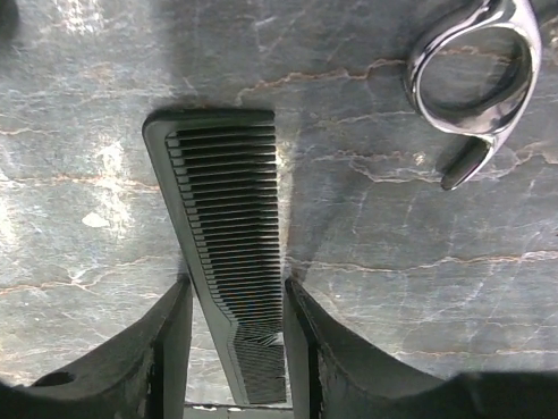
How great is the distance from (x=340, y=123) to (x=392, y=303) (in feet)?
0.273

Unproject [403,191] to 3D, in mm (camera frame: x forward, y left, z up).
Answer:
(116, -31, 5)

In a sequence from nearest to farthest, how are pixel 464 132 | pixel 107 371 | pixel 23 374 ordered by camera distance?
pixel 107 371, pixel 464 132, pixel 23 374

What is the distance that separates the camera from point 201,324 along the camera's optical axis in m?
0.165

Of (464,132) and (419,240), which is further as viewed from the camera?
(419,240)

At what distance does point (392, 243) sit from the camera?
132mm

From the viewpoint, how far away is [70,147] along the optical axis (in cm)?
10.0

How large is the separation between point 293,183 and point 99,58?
52 mm

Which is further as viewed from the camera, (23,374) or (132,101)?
(23,374)

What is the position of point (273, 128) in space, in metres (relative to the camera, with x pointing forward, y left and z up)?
(0.098, 0.001, 0.018)

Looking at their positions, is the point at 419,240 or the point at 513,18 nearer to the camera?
the point at 513,18

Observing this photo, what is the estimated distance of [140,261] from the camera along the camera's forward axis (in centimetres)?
13.5

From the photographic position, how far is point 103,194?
112 mm

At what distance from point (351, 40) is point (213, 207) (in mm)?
53

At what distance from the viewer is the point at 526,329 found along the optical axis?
0.177m

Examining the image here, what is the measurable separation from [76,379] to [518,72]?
9.7 cm

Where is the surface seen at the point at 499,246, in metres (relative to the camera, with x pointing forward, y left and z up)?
(0.135, -0.065, -0.011)

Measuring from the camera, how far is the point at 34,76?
0.087 m

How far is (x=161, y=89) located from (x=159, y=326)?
0.172 ft

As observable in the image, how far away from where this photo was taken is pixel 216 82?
0.090 meters

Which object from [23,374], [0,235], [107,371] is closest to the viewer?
[107,371]

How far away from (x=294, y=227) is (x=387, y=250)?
0.030m

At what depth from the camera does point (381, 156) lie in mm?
107
